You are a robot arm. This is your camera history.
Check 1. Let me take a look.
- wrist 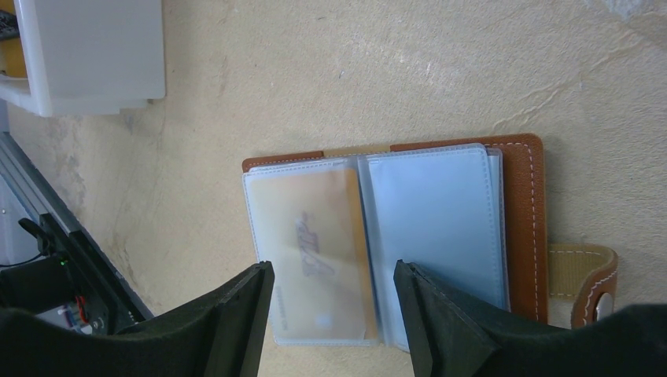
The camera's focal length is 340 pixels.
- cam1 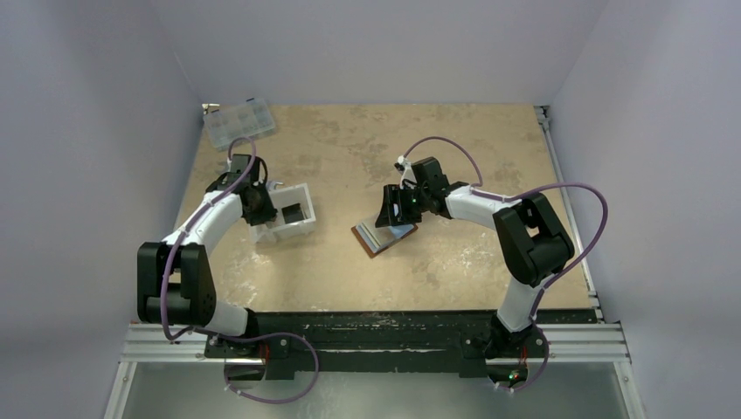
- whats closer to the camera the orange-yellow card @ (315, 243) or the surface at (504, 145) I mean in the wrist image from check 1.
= surface at (504, 145)
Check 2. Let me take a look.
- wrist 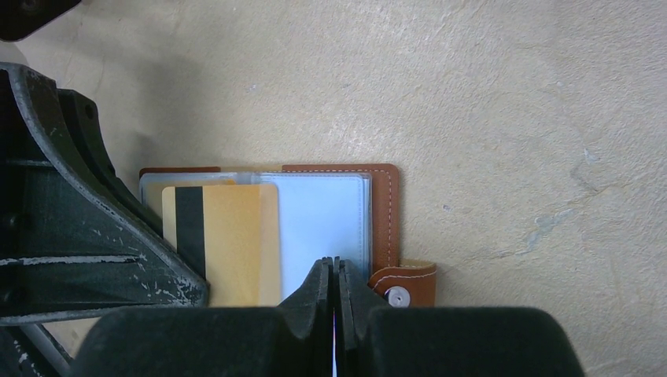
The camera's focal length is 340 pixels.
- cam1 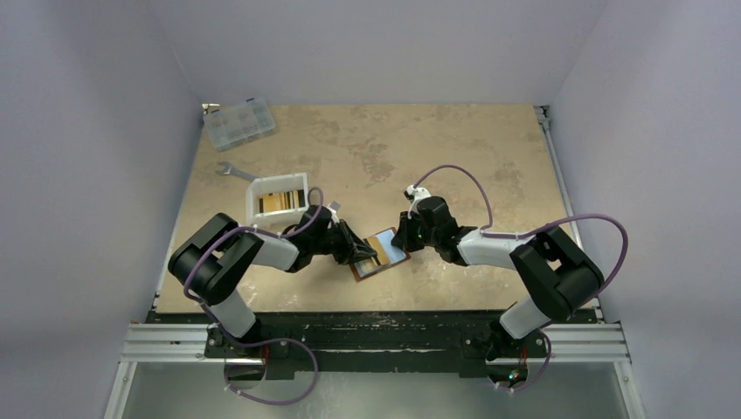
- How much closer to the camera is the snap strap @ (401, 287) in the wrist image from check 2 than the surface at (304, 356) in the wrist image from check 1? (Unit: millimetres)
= 90
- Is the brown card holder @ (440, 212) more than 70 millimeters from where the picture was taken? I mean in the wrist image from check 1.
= Yes
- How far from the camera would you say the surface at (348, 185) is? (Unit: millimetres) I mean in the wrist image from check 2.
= 151
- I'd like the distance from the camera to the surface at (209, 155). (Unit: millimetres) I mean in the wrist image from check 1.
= 238
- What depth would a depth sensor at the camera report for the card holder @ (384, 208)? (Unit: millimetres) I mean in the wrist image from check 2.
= 150
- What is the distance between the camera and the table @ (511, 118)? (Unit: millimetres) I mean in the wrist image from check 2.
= 131
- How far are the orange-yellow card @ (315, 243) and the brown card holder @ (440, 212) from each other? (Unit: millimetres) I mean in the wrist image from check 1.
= 63
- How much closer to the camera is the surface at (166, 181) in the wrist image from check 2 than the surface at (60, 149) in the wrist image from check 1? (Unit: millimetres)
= 210
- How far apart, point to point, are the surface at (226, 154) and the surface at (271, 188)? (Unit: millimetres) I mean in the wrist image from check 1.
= 77
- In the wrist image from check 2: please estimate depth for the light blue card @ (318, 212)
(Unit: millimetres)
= 157
